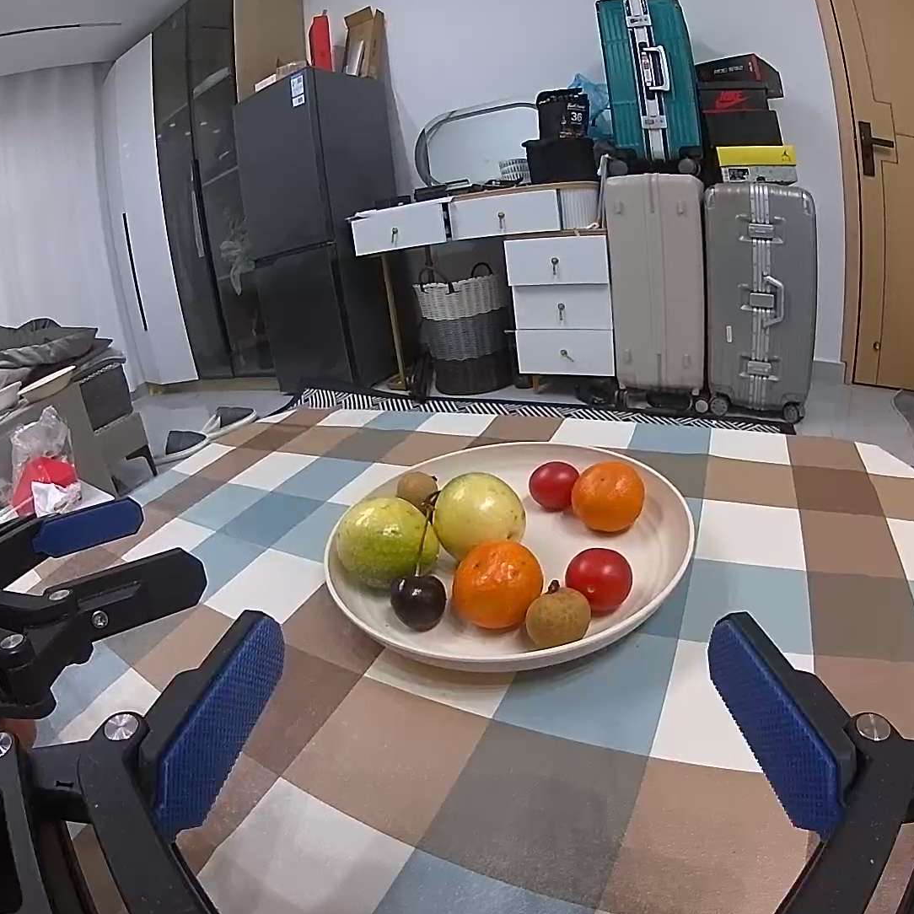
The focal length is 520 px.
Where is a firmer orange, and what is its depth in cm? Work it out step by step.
Position in the image: (497, 583)
Edges: (488, 630), (507, 538)
Size in pixels = sqrt((507 - 488)^2 + (630 - 538)^2) = 94 px
Actual size: about 4.3 cm
Depth = focal length * actual size / size in pixels = 520 * 4.3 / 94 = 23.8 cm
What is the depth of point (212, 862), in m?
0.130
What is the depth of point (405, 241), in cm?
168.1
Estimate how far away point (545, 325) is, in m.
1.685
